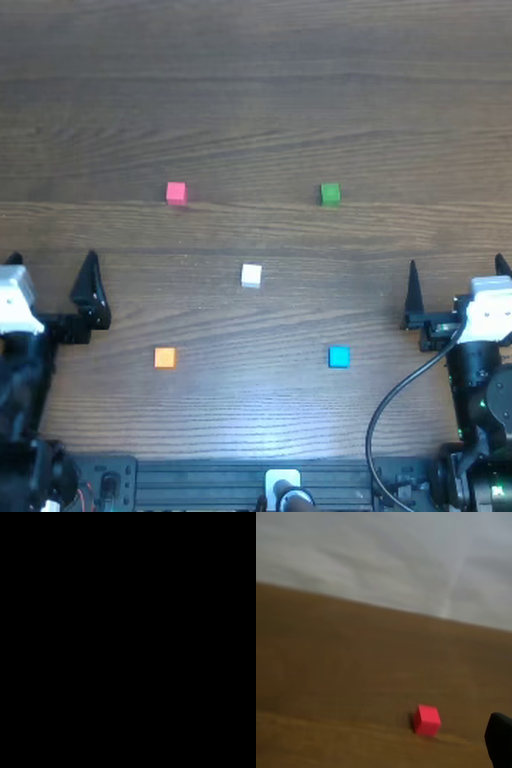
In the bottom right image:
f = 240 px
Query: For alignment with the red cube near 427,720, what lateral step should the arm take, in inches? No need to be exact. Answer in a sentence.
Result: Taken left-right from the claw, the red cube near 427,720 is located 3in to the right.
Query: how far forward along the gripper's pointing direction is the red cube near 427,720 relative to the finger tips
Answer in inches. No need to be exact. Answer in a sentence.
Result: The approach depth from the fingertips to the red cube near 427,720 is about 6in.
